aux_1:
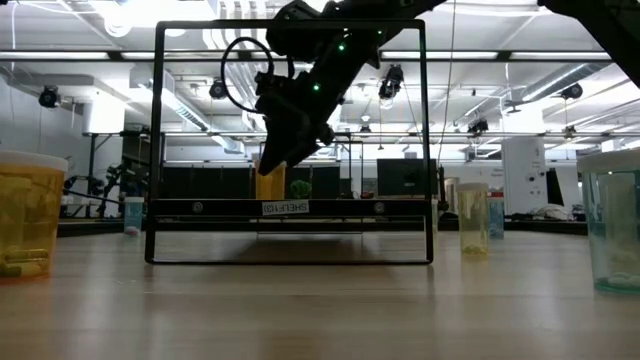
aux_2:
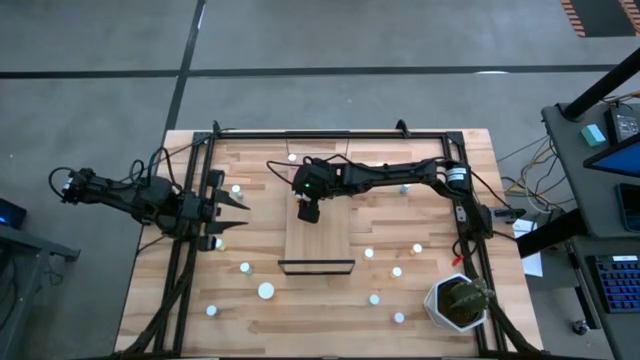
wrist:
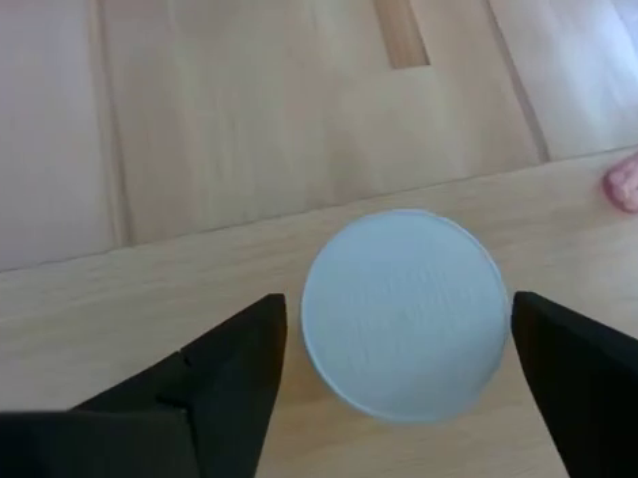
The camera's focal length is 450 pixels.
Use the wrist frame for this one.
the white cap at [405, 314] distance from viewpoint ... 10.2 cm
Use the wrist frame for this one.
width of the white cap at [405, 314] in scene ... 4.8 cm
